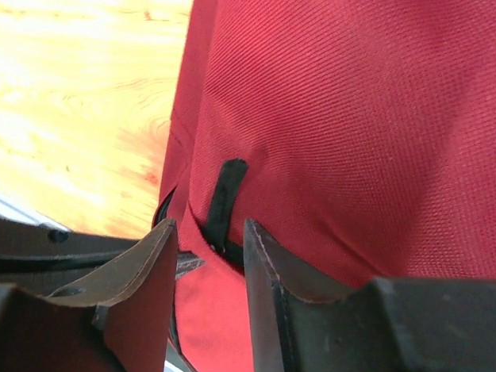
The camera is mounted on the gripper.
From where the picture was taken, the red fabric located at (373,99) is about 11.2 cm away.
The left-right offset of the black strap located at (235,166) with respect to the end effector is 1.7 cm to the right.
Projected onto the approach axis, the distance from the fingertips to the black strap located at (235,166) comes to 2.1 cm.
The sideways correction needed to align the end effector with the red fabric located at (373,99) is 6.0 cm to the right.
